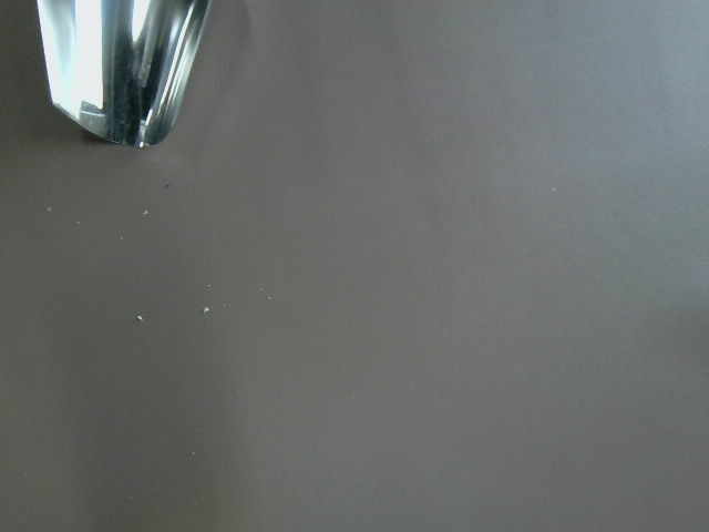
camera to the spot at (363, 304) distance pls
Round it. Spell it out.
thirty-one centimetres

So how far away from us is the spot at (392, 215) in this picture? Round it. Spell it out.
thirty-one centimetres

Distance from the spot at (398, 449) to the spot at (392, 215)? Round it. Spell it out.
fourteen centimetres

